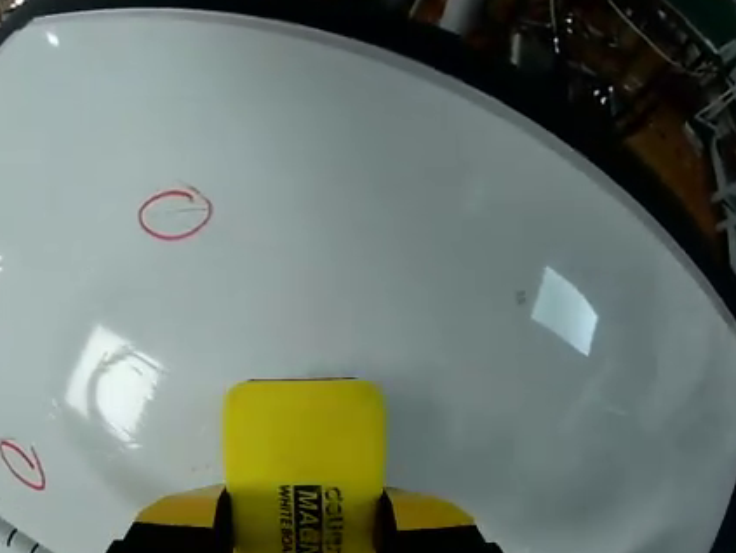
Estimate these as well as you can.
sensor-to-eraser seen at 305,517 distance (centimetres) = 8.3
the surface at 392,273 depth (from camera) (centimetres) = 16.3
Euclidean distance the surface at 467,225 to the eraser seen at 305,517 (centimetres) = 14.5
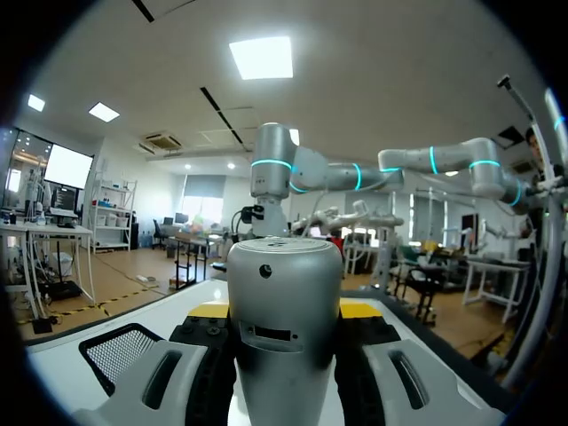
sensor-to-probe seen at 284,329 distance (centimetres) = 6.5
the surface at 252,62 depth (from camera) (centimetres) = 138.2
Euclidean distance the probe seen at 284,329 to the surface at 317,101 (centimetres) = 260.4
